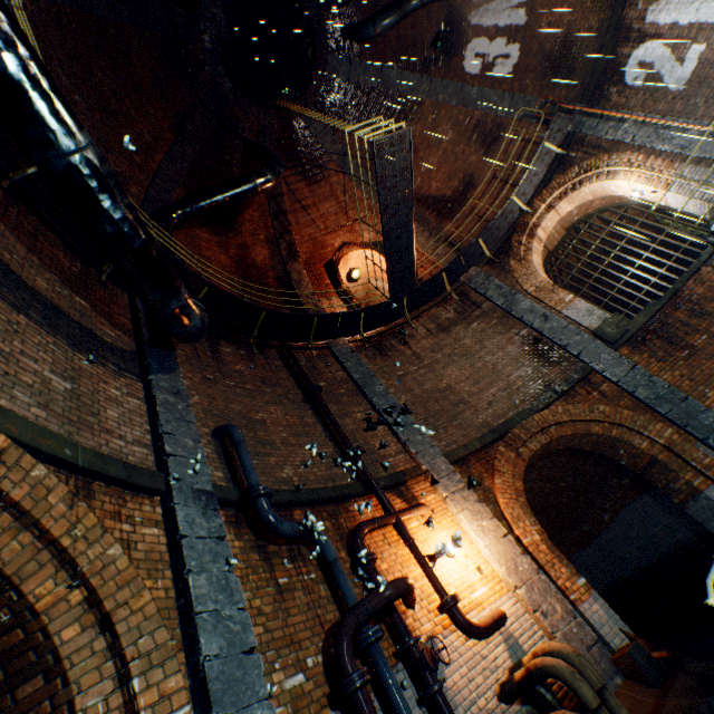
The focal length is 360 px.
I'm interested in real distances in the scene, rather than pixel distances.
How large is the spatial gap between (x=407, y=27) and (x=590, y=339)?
1216cm

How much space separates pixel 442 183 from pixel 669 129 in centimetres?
681

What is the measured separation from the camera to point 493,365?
414 inches

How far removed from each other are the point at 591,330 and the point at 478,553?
6.68m

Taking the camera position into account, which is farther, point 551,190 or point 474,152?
point 474,152

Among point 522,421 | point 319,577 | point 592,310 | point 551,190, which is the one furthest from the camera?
point 551,190

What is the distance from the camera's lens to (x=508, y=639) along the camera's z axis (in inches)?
223

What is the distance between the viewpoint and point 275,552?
4895 millimetres

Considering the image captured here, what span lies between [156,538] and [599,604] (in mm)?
7438

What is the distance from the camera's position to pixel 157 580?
3.39 m

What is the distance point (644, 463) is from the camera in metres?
8.30

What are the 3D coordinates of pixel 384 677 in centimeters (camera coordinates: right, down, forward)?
(31, 370, 411)

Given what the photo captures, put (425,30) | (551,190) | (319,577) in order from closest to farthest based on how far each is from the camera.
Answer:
(319,577)
(551,190)
(425,30)

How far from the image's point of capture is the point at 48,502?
2797 millimetres

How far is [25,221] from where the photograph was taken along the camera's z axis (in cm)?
546

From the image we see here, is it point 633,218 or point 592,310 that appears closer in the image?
point 592,310

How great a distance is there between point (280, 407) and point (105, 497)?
4587mm

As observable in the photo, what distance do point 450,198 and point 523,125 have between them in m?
3.16

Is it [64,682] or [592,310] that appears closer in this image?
[64,682]

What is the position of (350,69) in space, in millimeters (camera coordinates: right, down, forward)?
(-226, -10599, 13172)

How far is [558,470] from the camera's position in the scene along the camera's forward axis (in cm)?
1155

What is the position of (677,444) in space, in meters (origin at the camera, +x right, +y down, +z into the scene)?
(7.03, 1.92, 7.83)

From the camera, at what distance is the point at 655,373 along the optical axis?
8727 millimetres
